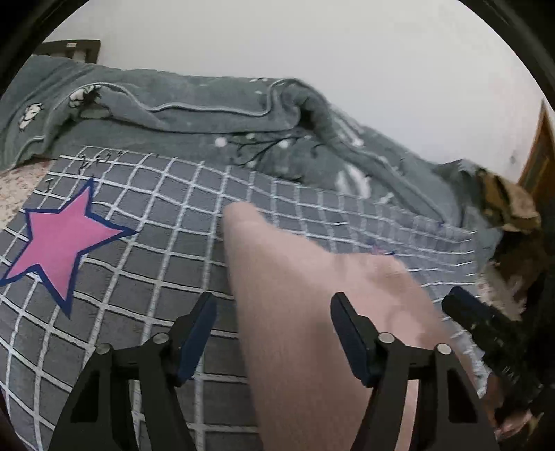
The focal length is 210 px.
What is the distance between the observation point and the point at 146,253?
18.6 cm

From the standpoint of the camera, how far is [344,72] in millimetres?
550

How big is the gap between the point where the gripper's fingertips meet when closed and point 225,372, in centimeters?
7.0

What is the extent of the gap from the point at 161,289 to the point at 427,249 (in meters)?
0.544

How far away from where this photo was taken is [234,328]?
16.4 centimetres

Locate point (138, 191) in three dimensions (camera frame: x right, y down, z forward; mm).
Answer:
(-169, -62, 223)

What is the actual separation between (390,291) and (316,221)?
0.580ft

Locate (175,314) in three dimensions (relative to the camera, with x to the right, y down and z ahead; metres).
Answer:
(-0.080, 0.060, 0.153)

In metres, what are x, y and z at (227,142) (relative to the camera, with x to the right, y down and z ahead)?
(-0.081, -0.170, 0.335)

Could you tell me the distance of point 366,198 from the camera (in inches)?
16.06

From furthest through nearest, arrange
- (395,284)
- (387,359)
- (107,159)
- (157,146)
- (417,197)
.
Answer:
(417,197) > (157,146) > (107,159) > (395,284) > (387,359)

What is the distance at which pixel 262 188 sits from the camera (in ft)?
1.114

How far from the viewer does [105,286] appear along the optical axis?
0.455 feet

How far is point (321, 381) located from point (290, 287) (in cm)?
6.7

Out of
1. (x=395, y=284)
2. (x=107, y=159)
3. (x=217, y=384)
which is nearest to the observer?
(x=217, y=384)

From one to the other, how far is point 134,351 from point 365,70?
2.944 feet

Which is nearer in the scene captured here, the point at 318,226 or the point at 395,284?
the point at 395,284

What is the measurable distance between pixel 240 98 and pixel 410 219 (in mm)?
441

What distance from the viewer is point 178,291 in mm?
171

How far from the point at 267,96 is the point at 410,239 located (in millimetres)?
429

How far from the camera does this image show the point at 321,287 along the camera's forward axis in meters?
0.156

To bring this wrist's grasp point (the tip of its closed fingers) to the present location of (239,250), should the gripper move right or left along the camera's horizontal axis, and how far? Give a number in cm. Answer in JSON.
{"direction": "left", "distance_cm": 2.7}

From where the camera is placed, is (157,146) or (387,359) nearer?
(387,359)

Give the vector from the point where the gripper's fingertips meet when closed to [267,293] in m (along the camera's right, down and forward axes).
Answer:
(-0.004, -0.001, 0.007)

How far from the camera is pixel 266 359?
106 mm

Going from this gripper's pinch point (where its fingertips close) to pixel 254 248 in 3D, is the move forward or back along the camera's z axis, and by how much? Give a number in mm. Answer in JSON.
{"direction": "forward", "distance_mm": 40}
